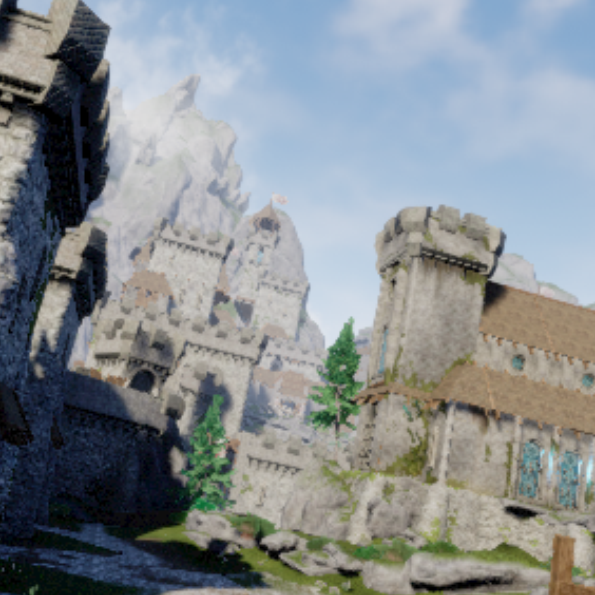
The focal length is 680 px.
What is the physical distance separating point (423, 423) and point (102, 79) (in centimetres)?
3558

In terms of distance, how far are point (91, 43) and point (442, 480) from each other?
36001 mm

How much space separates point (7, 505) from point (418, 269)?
3285cm

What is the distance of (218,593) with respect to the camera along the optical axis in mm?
28091

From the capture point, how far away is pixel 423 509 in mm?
44404

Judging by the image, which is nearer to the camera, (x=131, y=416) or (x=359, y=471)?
(x=359, y=471)

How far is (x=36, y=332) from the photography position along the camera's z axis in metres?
36.3

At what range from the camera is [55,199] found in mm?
23132

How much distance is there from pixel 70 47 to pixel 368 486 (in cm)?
3615

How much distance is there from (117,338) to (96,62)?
4446 centimetres

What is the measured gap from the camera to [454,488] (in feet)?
149

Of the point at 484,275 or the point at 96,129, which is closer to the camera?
the point at 96,129

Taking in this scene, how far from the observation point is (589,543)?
41208 mm

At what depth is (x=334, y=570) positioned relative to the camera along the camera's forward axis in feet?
121

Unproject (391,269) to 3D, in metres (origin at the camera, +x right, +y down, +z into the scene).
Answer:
(7.52, -2.27, 55.85)

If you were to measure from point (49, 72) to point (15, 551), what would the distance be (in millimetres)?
21448

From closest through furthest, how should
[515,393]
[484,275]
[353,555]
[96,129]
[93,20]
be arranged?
[93,20]
[96,129]
[353,555]
[515,393]
[484,275]

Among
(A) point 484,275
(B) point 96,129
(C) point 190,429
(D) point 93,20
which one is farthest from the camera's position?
(C) point 190,429

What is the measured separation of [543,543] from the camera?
43079 mm

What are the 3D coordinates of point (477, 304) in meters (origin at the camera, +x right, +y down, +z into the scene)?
(13.58, 0.61, 52.57)

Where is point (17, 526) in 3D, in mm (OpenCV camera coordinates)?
(-14293, 11705, 33282)

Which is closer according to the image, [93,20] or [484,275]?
[93,20]

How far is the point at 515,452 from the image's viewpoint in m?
46.9
